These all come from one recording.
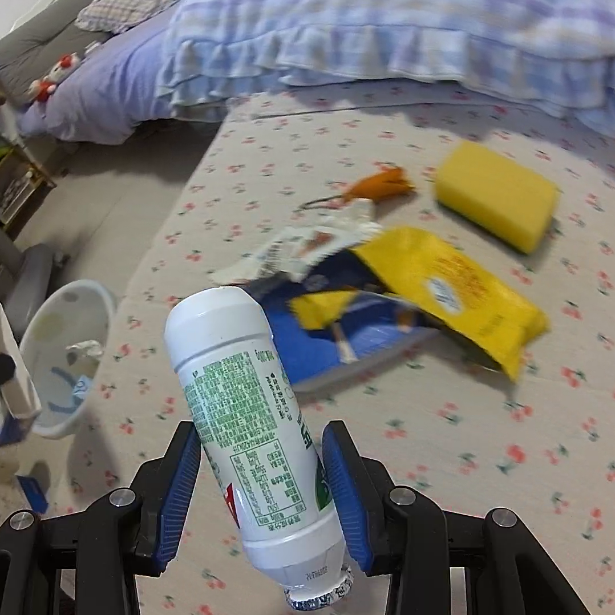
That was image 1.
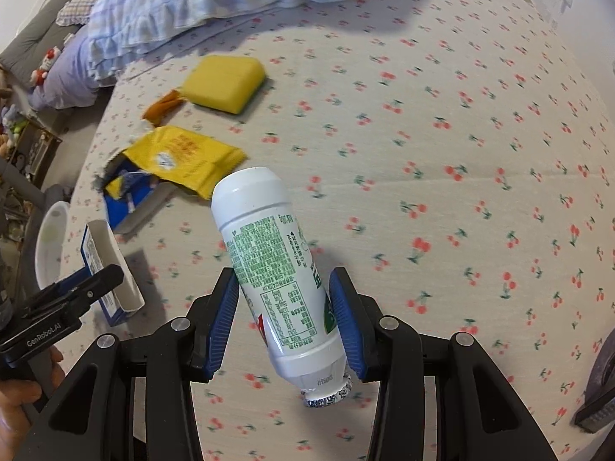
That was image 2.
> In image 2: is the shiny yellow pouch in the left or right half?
left
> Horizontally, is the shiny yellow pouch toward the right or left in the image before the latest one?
right
